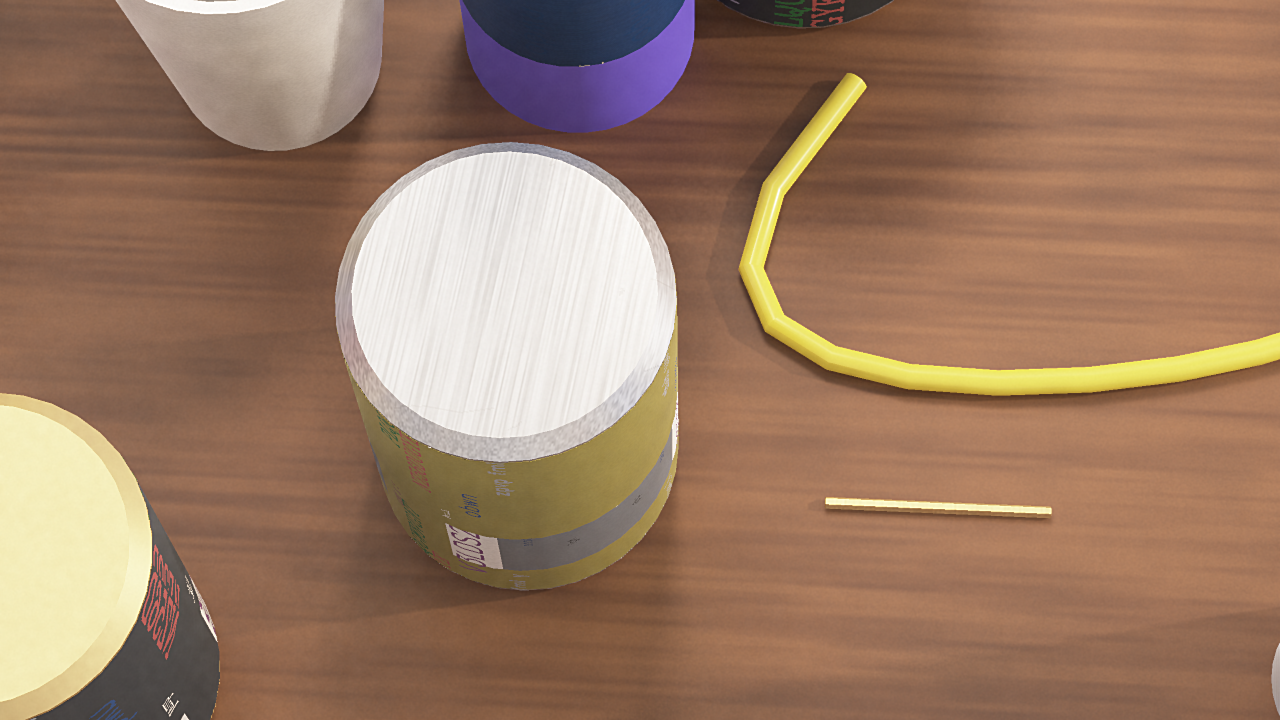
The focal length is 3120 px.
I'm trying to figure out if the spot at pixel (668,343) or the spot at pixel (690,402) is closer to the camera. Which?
Between the spot at pixel (668,343) and the spot at pixel (690,402), the one closer to the camera is the spot at pixel (668,343).
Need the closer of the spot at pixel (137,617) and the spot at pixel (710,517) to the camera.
Comparing the spot at pixel (137,617) and the spot at pixel (710,517), the smaller distance from the camera belongs to the spot at pixel (137,617).
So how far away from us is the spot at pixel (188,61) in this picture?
Seen from the camera, the spot at pixel (188,61) lies at a depth of 74.1 centimetres.
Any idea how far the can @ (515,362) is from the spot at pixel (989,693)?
Straight-line distance, the can @ (515,362) to the spot at pixel (989,693): 16.2 centimetres.
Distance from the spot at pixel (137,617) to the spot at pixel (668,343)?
A string stretched from the spot at pixel (668,343) to the spot at pixel (137,617) would measure 12.7 centimetres.
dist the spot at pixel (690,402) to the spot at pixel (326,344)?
As the crow flies, the spot at pixel (690,402) to the spot at pixel (326,344) is 9.3 centimetres.
